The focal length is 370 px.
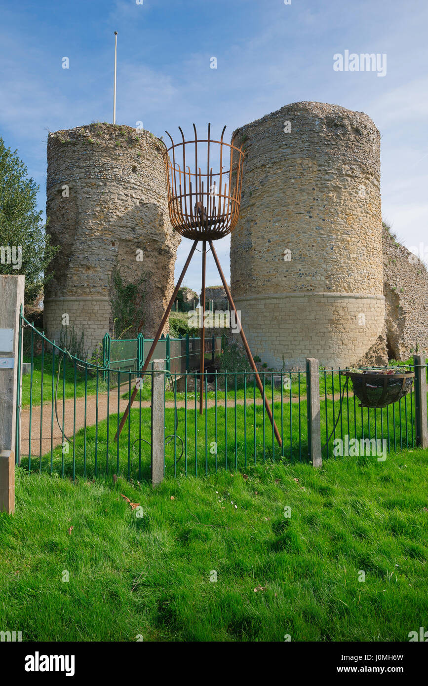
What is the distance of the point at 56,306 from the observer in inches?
562

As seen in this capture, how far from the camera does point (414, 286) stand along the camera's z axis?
1623 cm

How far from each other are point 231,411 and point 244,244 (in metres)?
8.60

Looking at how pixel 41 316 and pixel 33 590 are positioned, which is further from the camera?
pixel 41 316

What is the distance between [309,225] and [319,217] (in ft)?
1.37

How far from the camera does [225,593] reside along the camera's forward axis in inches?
97.6

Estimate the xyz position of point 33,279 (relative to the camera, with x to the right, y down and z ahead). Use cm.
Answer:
(-685, -240, 1393)

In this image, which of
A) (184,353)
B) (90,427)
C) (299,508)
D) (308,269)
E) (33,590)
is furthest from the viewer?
(184,353)

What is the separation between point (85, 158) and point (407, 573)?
15.7 metres

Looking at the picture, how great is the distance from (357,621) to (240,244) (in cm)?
1330

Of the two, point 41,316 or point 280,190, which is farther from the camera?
point 41,316

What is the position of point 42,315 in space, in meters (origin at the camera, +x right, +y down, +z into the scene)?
(-7.75, -1.24, 16.62)

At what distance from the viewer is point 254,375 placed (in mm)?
4895

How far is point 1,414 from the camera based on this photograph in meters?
3.70

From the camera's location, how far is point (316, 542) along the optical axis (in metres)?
3.09

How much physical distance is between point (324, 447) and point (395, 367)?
1604mm

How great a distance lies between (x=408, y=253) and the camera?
1619 centimetres

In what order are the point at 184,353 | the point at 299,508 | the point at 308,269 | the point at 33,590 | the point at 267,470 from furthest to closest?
the point at 184,353, the point at 308,269, the point at 267,470, the point at 299,508, the point at 33,590

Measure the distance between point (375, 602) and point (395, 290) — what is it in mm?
14998

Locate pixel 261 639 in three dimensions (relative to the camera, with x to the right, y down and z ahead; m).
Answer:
(0.28, 1.72, 2.13)

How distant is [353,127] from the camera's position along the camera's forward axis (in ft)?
42.8

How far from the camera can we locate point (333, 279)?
497 inches

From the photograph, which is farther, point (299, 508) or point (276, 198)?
point (276, 198)
